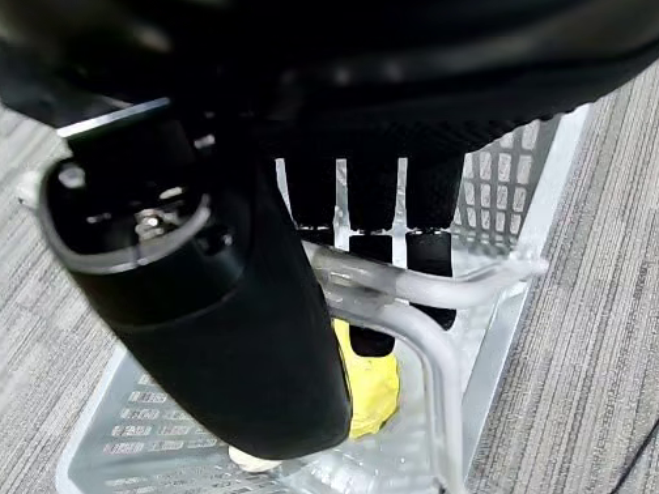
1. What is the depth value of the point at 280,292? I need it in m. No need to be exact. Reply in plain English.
The estimated depth of the point at 280,292 from the camera is 0.07m.
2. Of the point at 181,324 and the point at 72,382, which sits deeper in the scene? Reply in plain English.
Between the point at 181,324 and the point at 72,382, the one lying at greater depth is the point at 72,382.
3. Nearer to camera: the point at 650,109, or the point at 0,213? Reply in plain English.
Between the point at 650,109 and the point at 0,213, the one that comes first in depth is the point at 650,109.
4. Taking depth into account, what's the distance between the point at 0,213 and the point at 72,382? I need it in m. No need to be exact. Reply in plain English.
The distance from the point at 0,213 to the point at 72,382 is 0.53m.
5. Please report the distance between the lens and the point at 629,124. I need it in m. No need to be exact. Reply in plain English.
The distance from the camera to the point at 629,124 is 0.72m.
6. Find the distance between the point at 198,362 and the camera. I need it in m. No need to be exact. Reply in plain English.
The camera sees the point at 198,362 at a depth of 0.07m.
